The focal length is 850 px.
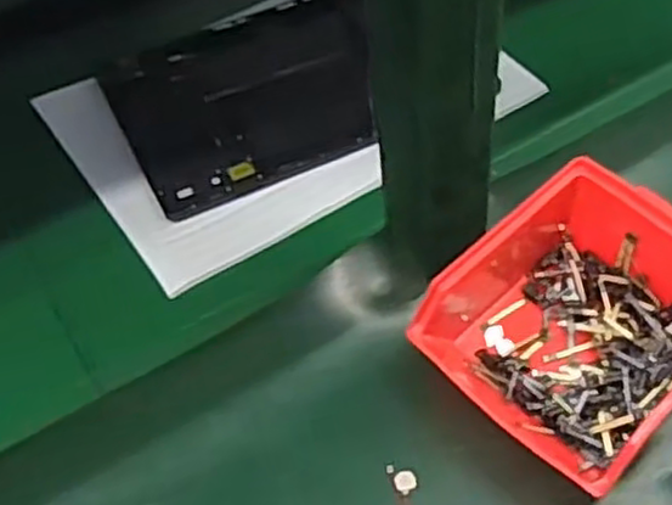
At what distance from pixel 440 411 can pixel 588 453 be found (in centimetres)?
7.5

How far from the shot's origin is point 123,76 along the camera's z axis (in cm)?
59.4

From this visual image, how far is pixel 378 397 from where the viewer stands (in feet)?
1.39

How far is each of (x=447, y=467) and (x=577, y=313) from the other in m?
0.11

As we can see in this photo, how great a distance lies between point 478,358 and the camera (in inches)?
16.94

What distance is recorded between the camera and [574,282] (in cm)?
44.6

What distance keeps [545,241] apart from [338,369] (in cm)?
13.6

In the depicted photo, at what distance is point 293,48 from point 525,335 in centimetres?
27.9

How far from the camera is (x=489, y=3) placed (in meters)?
0.34

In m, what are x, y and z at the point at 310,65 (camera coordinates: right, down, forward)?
(-0.015, -0.128, 0.591)

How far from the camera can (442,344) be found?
43.5 centimetres

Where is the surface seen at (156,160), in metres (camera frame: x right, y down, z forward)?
(-0.108, -0.056, 0.541)

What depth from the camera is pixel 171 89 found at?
22.84 inches

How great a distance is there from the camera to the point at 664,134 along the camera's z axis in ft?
1.71

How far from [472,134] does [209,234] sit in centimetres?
18.5

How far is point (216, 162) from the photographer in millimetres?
541

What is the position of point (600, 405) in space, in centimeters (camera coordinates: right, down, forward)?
(13.1, 7.6, 40.3)
